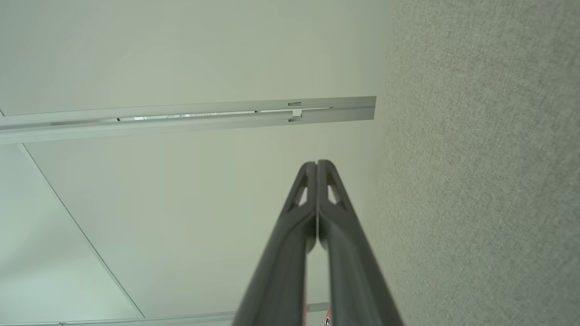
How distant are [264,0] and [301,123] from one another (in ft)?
1.05

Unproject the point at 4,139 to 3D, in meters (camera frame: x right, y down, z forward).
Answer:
(-0.735, -0.060, 0.718)

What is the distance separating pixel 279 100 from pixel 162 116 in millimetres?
302

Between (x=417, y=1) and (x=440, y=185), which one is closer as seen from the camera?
(x=440, y=185)

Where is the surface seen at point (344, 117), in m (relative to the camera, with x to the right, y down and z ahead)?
(0.152, -0.127, 0.767)

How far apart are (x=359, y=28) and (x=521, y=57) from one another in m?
0.55

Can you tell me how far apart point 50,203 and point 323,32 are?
0.94m

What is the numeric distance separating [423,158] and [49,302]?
153.9 cm

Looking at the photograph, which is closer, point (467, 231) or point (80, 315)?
point (467, 231)

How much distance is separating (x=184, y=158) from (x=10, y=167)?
470mm

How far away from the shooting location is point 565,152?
0.12 m

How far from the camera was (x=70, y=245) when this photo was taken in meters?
0.98

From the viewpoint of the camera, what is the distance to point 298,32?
24.88 inches

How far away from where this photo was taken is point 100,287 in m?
1.12

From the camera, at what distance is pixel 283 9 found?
23.80 inches

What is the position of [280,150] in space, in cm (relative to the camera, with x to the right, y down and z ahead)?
(-2.6, -3.8, 82.6)

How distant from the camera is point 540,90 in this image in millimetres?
129

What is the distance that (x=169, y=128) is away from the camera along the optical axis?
2.424ft

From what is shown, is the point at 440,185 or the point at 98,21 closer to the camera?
the point at 440,185

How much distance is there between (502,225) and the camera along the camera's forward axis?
162 mm

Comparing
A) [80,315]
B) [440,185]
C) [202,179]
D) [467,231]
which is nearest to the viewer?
[467,231]

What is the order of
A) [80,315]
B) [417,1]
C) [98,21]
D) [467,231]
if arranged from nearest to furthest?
[467,231] < [417,1] < [98,21] < [80,315]

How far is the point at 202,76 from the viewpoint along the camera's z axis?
700 mm
